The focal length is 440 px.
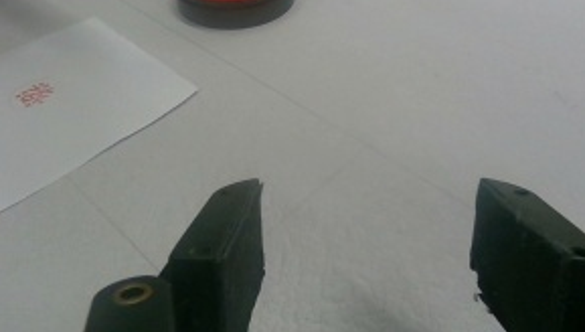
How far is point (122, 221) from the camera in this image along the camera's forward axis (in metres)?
0.161

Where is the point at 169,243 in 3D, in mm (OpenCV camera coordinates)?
(-42, 27, 153)

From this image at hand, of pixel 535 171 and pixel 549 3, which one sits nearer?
pixel 535 171

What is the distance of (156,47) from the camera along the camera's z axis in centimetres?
23.8

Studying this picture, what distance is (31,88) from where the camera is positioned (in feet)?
0.716

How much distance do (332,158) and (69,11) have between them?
0.191 meters

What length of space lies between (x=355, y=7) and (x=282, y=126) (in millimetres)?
108

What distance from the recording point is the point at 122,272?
0.482 ft

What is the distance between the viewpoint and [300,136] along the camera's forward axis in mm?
186

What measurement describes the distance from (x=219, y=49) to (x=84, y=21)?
0.086 m

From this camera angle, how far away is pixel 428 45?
8.97 inches

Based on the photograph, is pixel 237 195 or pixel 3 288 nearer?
pixel 237 195

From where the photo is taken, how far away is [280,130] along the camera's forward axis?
189 millimetres

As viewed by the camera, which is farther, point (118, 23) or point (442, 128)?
point (118, 23)

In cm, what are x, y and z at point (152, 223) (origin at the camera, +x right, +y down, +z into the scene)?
(-4.9, 2.1, 16.0)

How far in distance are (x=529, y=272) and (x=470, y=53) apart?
6.78 inches

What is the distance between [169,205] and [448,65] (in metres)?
0.147

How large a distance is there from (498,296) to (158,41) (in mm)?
213

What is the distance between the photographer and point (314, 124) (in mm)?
190

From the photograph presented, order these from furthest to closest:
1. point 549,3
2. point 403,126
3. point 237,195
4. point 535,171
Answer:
point 549,3 → point 403,126 → point 535,171 → point 237,195

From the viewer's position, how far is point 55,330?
13.5 cm

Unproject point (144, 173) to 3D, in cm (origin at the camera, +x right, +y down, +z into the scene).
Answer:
(-5.7, 0.3, 17.7)

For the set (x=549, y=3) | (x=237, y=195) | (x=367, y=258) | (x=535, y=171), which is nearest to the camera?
(x=237, y=195)
